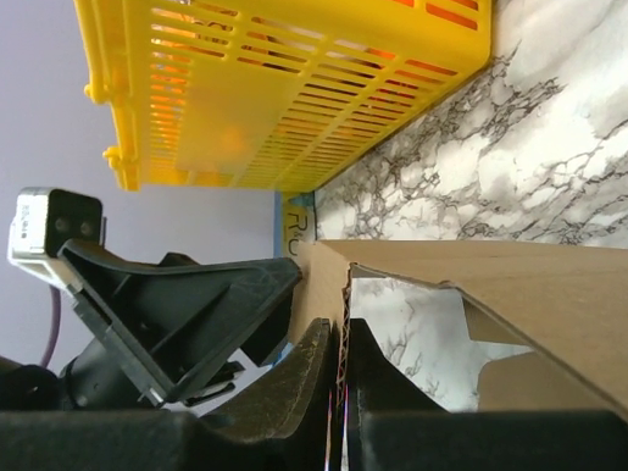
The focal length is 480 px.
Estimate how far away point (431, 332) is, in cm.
35.6
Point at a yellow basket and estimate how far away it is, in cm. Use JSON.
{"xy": [238, 78], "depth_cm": 32.1}
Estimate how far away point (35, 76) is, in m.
0.66
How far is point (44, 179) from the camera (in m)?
0.66
